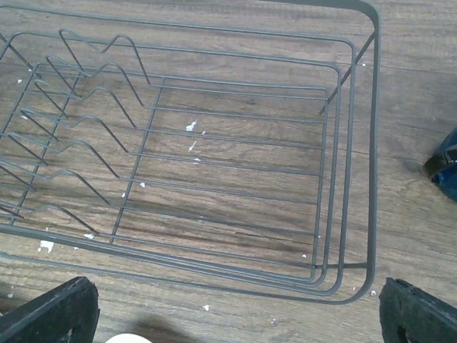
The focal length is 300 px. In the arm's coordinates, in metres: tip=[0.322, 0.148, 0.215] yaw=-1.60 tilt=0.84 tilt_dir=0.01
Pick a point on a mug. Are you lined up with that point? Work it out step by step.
Mug: pixel (455, 167)
Going straight down, the gripper lands at: (248, 310)
Error right in the image: about 0.187 m
Error up in the image: about 0.118 m
Image right, in the arm's axes = (cos(yaw), sin(yaw)) = (cos(-1.60), sin(-1.60)) = (-0.029, -1.000)
Image up, in the arm's axes = (-sin(yaw), cos(yaw)) = (1.000, -0.029)
Move = error right * image right + error up * image up = 0.187 * (-0.029, -1.000) + 0.118 * (1.000, -0.029) = (0.113, -0.190) m
Target = tip + move = (0.322, 0.148) + (0.113, -0.190) = (0.435, -0.042) m
Length of the move = sqrt(0.113^2 + (-0.190)^2) = 0.221 m
Lined up (within 0.02 m)? 0.221 >= 0.02, so no
